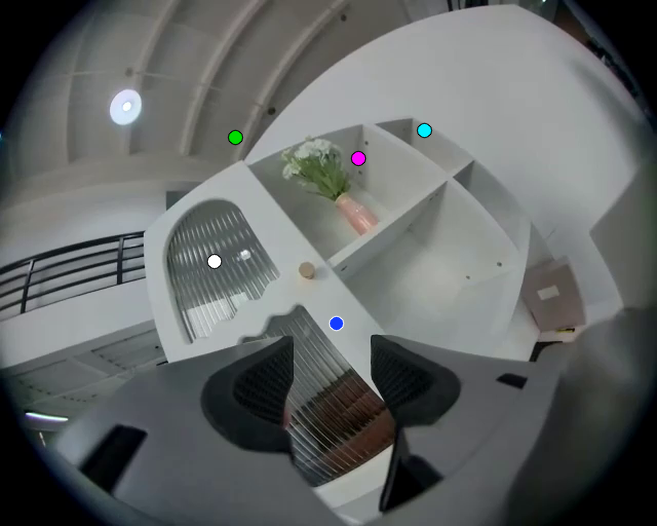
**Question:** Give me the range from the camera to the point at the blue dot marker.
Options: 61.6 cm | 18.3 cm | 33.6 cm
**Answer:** 18.3 cm

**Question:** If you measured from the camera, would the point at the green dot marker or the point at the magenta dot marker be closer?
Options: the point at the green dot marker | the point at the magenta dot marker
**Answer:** the point at the magenta dot marker

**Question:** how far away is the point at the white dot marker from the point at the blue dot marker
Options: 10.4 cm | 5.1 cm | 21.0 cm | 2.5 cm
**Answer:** 21.0 cm

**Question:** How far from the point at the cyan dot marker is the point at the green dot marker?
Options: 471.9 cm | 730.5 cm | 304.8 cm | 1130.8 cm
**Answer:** 471.9 cm

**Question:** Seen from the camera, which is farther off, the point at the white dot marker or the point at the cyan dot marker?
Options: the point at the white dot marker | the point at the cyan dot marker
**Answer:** the point at the cyan dot marker

